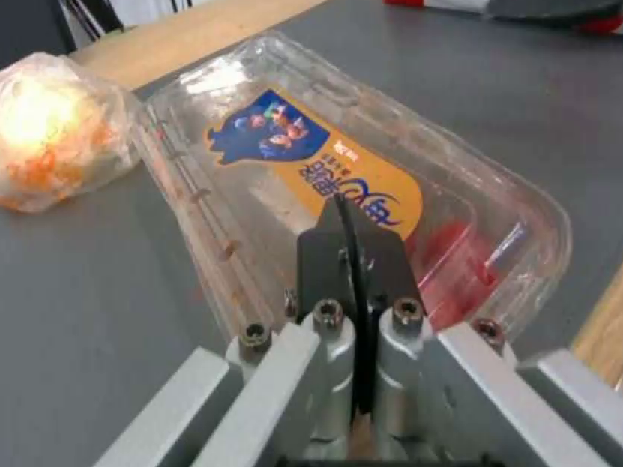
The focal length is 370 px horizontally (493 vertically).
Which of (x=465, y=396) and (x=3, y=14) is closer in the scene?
(x=465, y=396)

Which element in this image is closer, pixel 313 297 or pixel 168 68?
pixel 313 297

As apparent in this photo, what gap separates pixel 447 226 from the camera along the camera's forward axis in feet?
0.599

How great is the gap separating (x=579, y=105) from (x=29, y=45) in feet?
1.809

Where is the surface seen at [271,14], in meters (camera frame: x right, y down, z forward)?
(-0.055, -0.222, 0.484)

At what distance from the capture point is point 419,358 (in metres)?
0.088

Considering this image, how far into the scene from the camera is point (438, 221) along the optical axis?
0.186 metres

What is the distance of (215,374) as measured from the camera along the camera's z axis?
0.260 feet

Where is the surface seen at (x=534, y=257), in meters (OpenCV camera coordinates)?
(0.102, 0.008, 0.166)

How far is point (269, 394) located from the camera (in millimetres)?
72

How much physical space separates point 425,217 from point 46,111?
0.234 meters

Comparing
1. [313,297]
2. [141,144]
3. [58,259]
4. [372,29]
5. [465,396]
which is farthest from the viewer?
[372,29]

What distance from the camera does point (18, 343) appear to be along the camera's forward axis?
16.4 cm

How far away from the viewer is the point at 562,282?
0.473 ft

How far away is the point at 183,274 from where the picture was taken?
0.588ft

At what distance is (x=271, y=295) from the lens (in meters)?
0.167

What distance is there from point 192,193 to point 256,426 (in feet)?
0.576

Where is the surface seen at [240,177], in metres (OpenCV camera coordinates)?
(-0.044, -0.026, 0.225)

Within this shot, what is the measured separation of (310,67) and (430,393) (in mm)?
275

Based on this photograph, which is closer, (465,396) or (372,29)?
(465,396)

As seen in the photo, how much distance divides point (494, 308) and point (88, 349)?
173 millimetres

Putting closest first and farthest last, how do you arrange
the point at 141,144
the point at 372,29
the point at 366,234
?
the point at 366,234, the point at 141,144, the point at 372,29

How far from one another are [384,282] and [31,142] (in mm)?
233
